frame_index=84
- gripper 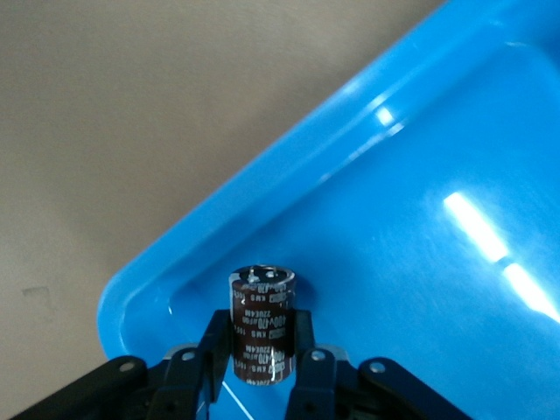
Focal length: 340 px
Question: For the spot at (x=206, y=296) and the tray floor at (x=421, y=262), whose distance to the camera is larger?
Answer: spot at (x=206, y=296)

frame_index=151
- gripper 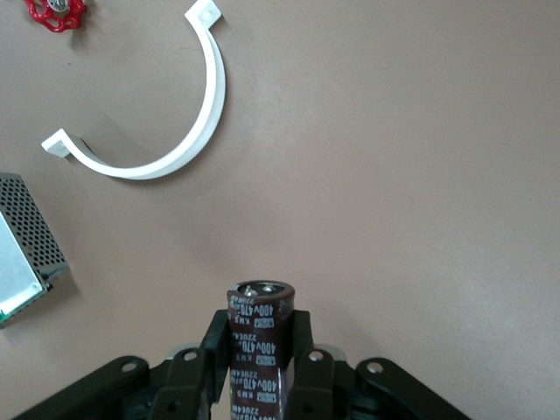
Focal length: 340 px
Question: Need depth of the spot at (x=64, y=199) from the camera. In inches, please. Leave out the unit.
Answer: 12.8

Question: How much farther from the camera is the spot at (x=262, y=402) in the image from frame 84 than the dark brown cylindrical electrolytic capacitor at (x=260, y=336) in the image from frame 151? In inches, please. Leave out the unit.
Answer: 1.7

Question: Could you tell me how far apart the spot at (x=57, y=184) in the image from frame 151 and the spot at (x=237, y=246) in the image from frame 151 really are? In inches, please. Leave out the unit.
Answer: 7.5

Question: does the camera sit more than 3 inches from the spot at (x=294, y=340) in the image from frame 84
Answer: yes

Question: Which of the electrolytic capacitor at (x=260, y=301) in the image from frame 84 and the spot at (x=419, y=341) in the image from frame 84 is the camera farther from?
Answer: spot at (x=419, y=341) in the image from frame 84

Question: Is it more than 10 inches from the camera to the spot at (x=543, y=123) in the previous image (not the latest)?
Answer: no

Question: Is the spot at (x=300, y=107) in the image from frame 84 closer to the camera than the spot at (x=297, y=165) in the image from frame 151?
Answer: yes

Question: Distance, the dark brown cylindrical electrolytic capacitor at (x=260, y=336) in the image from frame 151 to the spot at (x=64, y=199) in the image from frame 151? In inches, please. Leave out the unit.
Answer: 11.1

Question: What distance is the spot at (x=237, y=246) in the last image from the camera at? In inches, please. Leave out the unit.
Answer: 11.7

